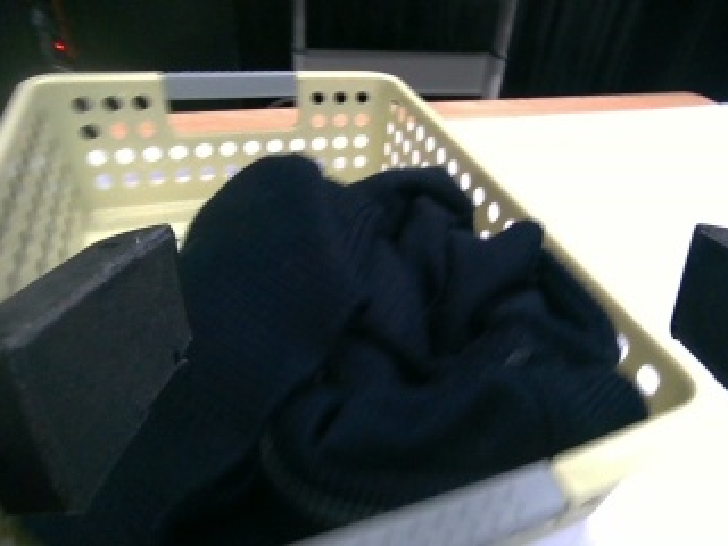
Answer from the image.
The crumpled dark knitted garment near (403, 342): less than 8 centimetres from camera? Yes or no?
No.
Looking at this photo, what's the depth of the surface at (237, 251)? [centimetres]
17.4 centimetres.
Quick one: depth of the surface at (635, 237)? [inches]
13.9 inches.
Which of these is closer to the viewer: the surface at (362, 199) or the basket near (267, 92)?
The surface at (362, 199).
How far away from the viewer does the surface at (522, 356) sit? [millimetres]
140 millimetres.
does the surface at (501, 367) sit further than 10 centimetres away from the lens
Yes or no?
Yes.
